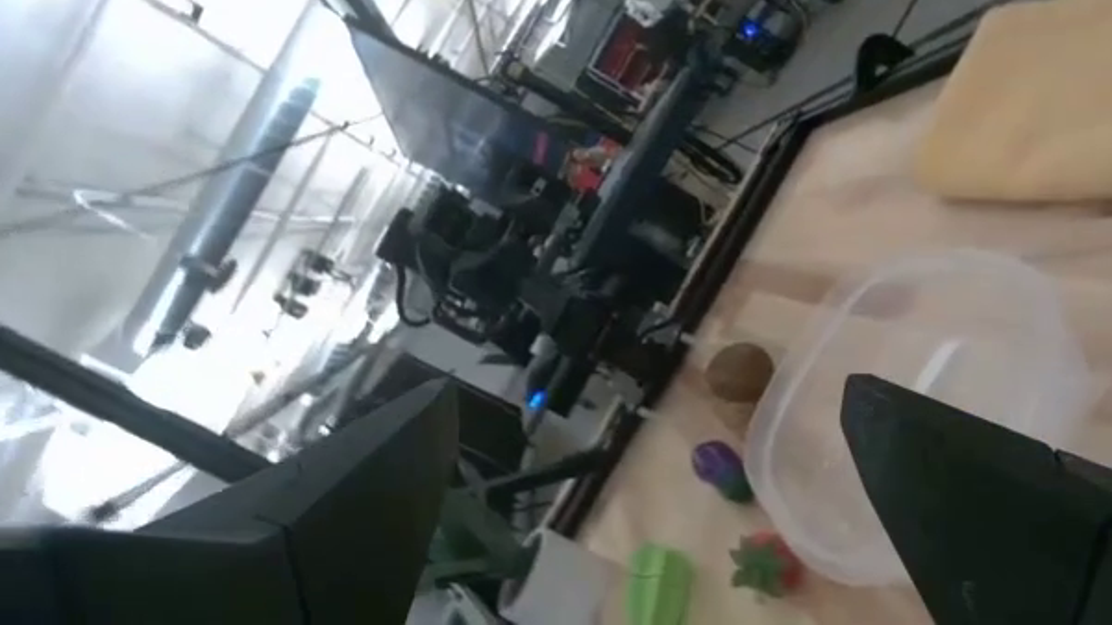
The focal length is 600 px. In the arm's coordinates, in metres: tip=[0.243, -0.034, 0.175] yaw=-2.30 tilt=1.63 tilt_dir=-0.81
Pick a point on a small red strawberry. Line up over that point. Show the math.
Small red strawberry: at (770, 570)
Spot straight below the gripper: below the image
Gap right in the image: about -0.111 m
Gap up in the image: about 0.197 m
Image right, in the arm's axes = (cos(yaw), sin(yaw)) = (cos(-2.30), sin(-2.30)) = (-0.666, -0.746)
Image up, in the arm's axes = (-sin(yaw), cos(yaw)) = (0.746, -0.666)
Move = gap right * image right + gap up * image up = -0.111 * (-0.666, -0.746) + 0.197 * (0.746, -0.666) = (0.221, -0.048) m
New position = tip + move = (0.243, -0.034) + (0.221, -0.048) = (0.464, -0.082) m
Distance to move = sqrt(0.221^2 + (-0.048)^2) = 0.226 m
Already lined up (within 0.02 m)? 0.226 >= 0.02, so no
